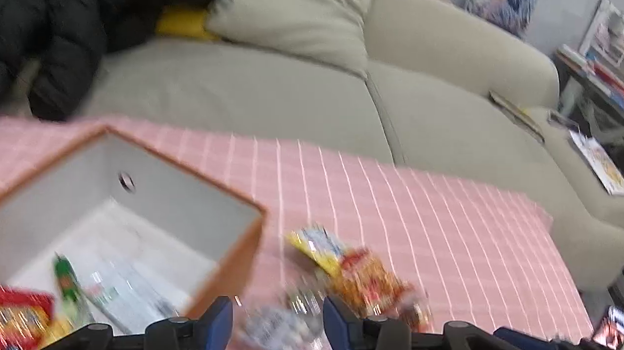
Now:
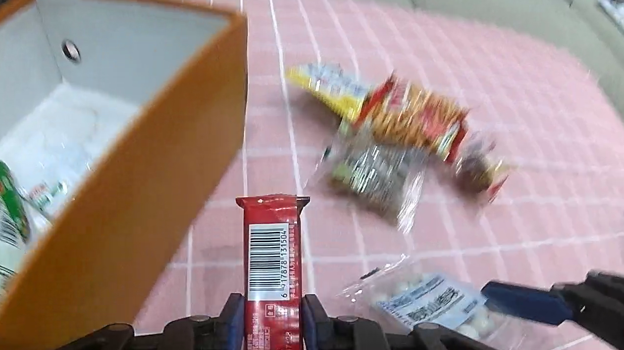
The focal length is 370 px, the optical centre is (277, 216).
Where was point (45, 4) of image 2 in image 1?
[114, 143]
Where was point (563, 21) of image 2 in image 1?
[530, 164]
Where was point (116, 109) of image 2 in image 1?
[158, 237]
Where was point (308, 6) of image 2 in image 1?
[307, 164]
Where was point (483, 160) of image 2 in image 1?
[415, 310]
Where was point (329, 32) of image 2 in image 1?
[320, 192]
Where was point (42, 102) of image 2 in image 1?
[95, 213]
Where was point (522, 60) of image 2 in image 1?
[477, 213]
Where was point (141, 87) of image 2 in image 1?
[183, 231]
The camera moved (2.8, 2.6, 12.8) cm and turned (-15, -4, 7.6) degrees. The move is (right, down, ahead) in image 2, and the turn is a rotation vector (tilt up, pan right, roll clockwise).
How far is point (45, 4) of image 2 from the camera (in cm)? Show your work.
In image 1: (114, 143)
Lens distortion: too large to triangulate
Estimated depth ≈ 23.2 cm
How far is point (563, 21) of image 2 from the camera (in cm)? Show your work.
In image 1: (530, 164)
Lens distortion: too large to triangulate
Estimated depth ≈ 60.3 cm
